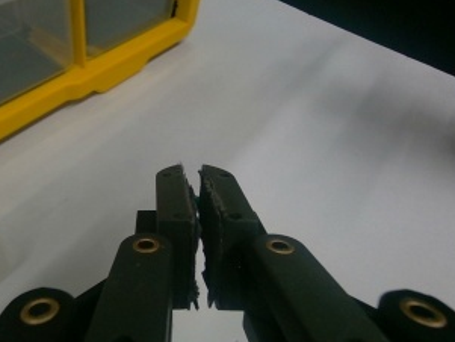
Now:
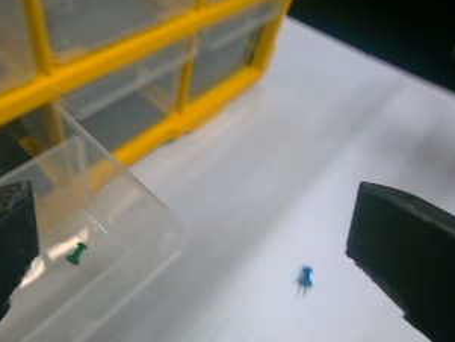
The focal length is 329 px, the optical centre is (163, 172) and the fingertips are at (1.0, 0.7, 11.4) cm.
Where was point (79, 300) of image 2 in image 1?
out of view
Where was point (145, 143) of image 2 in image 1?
[35, 100]
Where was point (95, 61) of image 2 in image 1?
out of view
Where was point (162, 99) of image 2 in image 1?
[59, 50]
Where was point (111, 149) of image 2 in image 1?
out of view
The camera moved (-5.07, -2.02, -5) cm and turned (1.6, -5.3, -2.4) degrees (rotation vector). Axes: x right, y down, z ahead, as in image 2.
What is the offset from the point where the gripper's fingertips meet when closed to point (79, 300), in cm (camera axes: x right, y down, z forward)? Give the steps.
In image 1: out of view, so can't triangulate
Depth by eye ≈ 12.1 cm
Right of the camera = (x − centre x) × depth ÷ focal length = (79 − 163) × 12.1 ÷ 329 = -3.1 cm
Down from the camera = (y − centre y) × depth ÷ focal length = (300 − 172) × 12.1 ÷ 329 = 4.7 cm
Offset = (right, down, depth) − fingertips = (-3.1, 4.7, 12.1) − (1.0, 0.7, 11.4) = (-4.1, 4.0, 0.7) cm
Between the fingers? no
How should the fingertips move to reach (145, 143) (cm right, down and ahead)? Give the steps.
In image 1: (35, 100)
Lens distortion: small
Corrected for the turn = (35, 100) rotated by (-1.6, 5.3, 2.4) degrees = (72, 107)
Shift in x = 72 − 145 = -73 px
Pixels from centre = 72 − 163 = -91 px
Depth = (focal length × move right − pixels from centre × move ahead) ÷ shift = (329 × (-5.07) − (-91) × (-5)) ÷ (-73) = (-1668.03 − 455) ÷ (-73) = -2123.03 ÷ (-73) = 29.1 cm
Right of the camera = (x − centre x) × depth ÷ focal length = (145 − 163) × 29.1 ÷ 329 = -1.6 cm
Down from the camera = (y − centre y) × depth ÷ focal length = (143 − 172) × 29.1 ÷ 329 = -2.6 cm
Offset = (right, down, depth) − fingertips = (-1.6, -2.6, 29.1) − (1.0, 0.7, 11.4) = (-2.6, -3.3, 17.7) cm
Between the fingers? no
